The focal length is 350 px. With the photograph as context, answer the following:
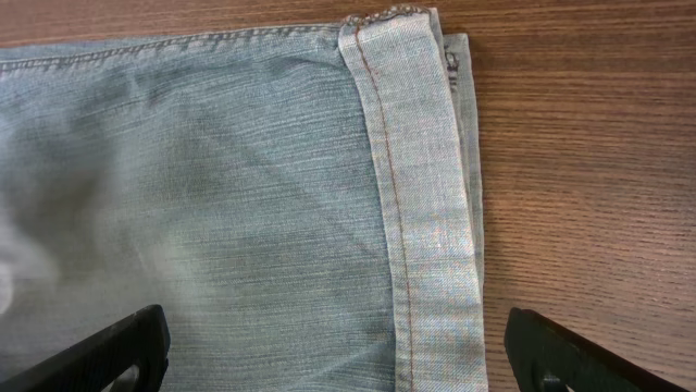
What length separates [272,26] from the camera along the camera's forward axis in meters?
0.164

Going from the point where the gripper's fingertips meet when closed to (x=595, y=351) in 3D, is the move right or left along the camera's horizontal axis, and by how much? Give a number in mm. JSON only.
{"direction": "right", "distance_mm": 49}

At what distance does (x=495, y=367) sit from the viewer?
149 millimetres

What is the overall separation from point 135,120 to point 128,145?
0.53 inches

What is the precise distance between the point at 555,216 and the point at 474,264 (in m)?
0.038

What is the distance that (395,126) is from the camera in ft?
0.492

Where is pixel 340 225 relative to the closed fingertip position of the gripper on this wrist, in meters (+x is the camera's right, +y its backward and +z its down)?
(-0.002, -0.065, -0.021)

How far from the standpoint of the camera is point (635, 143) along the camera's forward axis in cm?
13.6

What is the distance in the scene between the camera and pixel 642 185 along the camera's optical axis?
0.136 m

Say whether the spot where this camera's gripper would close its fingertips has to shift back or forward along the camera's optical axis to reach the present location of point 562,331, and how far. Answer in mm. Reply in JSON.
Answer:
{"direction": "back", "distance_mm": 18}

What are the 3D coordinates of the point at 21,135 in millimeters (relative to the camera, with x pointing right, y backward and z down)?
(-182, -197, -33)

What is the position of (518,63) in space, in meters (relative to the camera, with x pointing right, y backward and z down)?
(0.071, -0.143, -0.054)

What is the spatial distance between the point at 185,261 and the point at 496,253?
0.483ft

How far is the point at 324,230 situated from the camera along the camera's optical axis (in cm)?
16.2

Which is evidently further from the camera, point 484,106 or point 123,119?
point 123,119

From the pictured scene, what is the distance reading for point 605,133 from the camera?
0.452 feet

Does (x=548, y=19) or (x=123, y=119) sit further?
(x=123, y=119)

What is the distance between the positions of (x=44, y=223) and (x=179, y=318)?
0.320 ft

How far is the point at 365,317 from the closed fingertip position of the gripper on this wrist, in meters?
0.068

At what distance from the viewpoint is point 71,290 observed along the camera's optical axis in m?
0.192

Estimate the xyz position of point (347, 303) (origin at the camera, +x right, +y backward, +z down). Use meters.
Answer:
(0.001, -0.160, 0.049)

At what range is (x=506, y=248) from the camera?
14.7 centimetres

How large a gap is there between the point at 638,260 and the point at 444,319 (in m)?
0.079

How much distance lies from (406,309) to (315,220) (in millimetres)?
56
